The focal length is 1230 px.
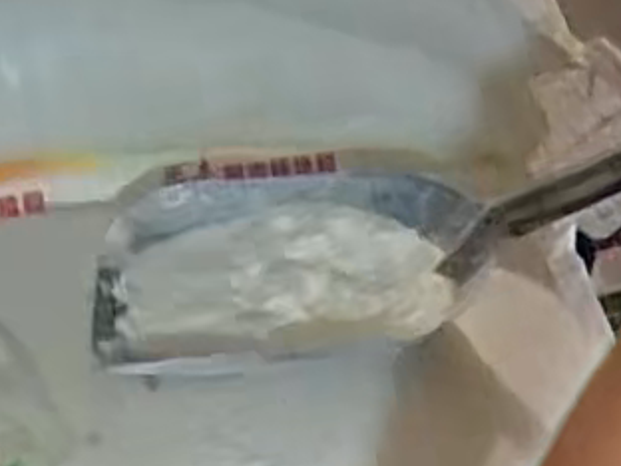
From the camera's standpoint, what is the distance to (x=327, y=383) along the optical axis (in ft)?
2.454

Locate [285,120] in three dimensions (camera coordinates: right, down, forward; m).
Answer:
(-0.019, -0.091, 1.005)

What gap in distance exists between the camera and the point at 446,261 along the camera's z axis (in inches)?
33.10

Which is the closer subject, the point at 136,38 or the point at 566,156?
the point at 136,38

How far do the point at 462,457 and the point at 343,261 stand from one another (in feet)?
0.580

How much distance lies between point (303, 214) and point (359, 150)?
0.178m

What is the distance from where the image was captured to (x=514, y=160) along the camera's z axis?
107.8 centimetres

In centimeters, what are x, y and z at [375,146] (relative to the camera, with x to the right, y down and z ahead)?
(5.7, -7.5, 105.8)

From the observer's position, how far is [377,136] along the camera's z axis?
104.8cm

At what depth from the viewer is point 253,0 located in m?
0.887

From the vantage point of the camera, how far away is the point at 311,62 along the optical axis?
96.5 centimetres

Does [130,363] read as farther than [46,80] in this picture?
No

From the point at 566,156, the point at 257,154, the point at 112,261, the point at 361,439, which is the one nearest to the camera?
the point at 361,439

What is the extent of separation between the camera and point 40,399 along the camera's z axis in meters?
0.756

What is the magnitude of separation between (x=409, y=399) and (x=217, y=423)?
0.376 feet

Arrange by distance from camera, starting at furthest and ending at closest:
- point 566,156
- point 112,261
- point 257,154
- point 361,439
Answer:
point 566,156 → point 257,154 → point 112,261 → point 361,439

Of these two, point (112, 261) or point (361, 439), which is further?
point (112, 261)

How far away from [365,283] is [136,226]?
165mm

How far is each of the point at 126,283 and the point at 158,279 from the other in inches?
0.81

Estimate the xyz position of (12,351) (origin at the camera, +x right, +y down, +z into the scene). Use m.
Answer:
(-0.178, 0.072, 0.780)

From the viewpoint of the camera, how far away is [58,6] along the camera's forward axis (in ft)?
2.865

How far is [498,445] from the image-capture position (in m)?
0.756

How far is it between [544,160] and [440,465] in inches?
16.79
